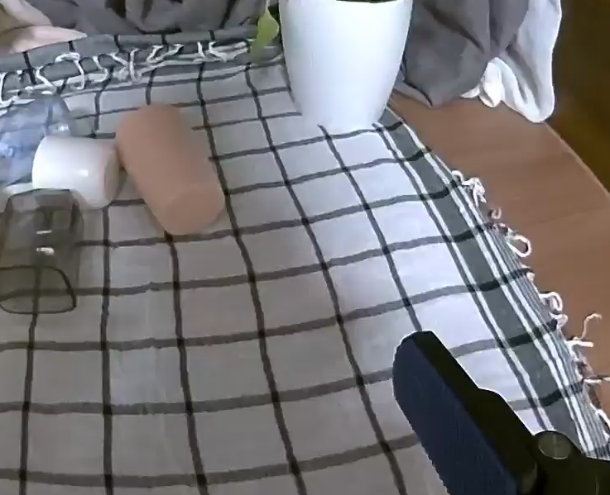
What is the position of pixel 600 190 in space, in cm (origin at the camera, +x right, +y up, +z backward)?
(35.2, 5.4, -52.5)

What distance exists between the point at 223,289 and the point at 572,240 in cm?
34.6

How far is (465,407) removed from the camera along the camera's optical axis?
8.6cm

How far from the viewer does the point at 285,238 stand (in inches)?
17.49

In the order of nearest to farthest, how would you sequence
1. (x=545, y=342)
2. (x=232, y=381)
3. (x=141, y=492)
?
(x=141, y=492) → (x=232, y=381) → (x=545, y=342)

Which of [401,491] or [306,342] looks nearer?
[401,491]

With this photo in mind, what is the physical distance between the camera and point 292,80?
54.9 cm

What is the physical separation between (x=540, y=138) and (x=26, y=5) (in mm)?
707

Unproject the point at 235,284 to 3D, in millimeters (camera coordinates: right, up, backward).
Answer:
(-55, -30, -408)

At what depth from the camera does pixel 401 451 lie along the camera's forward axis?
32.3 cm

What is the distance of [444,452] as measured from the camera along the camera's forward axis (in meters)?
0.09

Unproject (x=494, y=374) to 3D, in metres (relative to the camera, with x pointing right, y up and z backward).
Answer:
(0.148, -0.098, -0.364)

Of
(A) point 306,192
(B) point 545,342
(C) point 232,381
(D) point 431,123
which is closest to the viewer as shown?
(C) point 232,381

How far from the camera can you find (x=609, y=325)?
403 mm

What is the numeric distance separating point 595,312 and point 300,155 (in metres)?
0.33

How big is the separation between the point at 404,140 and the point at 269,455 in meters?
0.36

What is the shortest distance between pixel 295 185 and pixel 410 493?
0.30m

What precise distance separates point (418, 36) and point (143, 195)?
1.287 feet

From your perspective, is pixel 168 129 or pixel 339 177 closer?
pixel 168 129

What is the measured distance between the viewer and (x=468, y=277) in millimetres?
425

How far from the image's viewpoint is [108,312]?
0.38 meters

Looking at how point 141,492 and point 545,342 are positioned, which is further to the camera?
point 545,342

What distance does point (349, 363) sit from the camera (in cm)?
36.8
